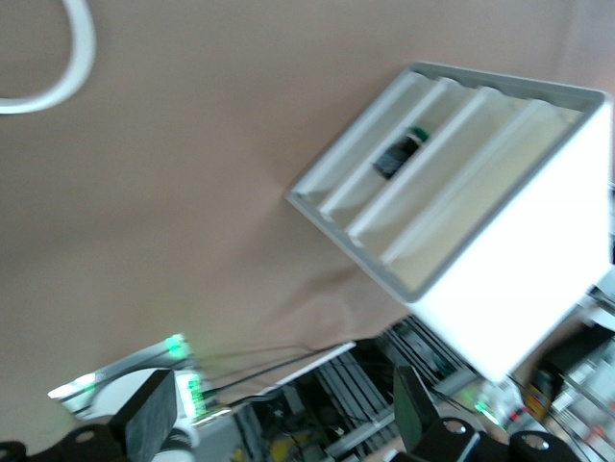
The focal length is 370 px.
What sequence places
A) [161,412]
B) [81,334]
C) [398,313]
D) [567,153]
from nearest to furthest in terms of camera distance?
[161,412] < [567,153] < [81,334] < [398,313]

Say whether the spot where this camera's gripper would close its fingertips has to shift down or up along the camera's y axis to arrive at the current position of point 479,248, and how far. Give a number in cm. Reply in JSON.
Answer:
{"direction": "up", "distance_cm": 4.9}

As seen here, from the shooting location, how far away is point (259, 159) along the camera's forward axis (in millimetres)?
526

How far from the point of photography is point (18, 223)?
42.1cm

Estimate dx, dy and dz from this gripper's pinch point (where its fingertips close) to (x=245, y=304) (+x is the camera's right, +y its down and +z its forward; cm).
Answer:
(-10.2, 5.8, 48.1)

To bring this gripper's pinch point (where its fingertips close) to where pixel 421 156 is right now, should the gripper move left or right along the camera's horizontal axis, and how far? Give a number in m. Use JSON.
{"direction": "right", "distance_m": 0.144}

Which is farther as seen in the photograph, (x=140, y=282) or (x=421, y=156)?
(x=140, y=282)

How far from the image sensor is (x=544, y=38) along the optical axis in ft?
2.219

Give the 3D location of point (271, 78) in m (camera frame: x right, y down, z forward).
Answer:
(-0.050, -0.202, 0.478)

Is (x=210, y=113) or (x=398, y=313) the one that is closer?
(x=210, y=113)

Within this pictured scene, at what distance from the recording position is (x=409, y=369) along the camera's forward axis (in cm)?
14.3

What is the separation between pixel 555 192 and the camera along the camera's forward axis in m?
0.389

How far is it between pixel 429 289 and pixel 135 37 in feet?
1.312

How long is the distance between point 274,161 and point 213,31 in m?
0.181

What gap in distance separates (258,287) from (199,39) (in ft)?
1.257

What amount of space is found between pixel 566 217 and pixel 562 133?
105 millimetres

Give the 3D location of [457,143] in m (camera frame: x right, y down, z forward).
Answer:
(0.182, -0.113, 0.459)

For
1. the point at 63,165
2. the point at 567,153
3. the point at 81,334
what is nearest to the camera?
the point at 567,153

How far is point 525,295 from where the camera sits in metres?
0.470

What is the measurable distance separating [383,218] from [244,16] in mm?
287

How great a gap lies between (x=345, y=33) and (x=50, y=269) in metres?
0.488

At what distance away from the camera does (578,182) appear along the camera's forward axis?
402mm

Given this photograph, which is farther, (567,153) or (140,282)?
(140,282)

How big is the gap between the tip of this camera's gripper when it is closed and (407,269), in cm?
26.3

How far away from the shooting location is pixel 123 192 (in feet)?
1.505

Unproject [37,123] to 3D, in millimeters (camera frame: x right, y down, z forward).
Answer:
(-284, -116, 385)

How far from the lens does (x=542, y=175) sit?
14.25 inches
